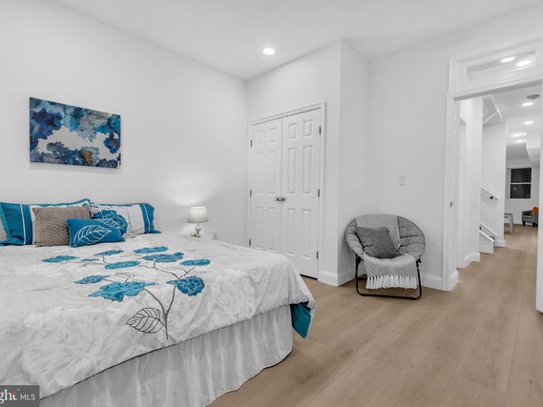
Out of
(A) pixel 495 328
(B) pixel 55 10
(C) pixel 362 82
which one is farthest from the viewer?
(C) pixel 362 82

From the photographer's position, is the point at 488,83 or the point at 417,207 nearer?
the point at 488,83

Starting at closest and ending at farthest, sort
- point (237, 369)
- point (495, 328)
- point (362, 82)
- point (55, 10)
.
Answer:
1. point (237, 369)
2. point (495, 328)
3. point (55, 10)
4. point (362, 82)

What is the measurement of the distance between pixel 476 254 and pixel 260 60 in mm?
4589

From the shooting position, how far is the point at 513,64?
2.94 m

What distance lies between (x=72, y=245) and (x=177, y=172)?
5.43 ft

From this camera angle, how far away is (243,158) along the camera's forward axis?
452cm

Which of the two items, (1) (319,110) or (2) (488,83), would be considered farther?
(1) (319,110)

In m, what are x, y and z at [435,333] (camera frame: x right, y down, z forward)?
(1.29, 1.02, 2.20)

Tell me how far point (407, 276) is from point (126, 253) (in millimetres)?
2572

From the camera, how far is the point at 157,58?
11.5 feet

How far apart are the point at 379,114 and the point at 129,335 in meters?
3.66

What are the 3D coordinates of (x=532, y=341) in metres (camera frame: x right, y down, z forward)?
(1.93, 1.02, 2.05)

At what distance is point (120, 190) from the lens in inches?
127

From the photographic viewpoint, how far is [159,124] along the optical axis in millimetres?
3532

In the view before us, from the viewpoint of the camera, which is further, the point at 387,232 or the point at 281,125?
the point at 281,125

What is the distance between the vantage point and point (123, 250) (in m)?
2.15

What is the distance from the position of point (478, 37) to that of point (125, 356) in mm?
4004

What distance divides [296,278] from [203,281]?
2.14 ft

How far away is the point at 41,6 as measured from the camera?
2697mm

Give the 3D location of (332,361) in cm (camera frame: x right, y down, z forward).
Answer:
(39, 102, 182)

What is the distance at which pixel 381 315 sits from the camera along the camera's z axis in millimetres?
2514

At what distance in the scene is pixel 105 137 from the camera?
3.07 m
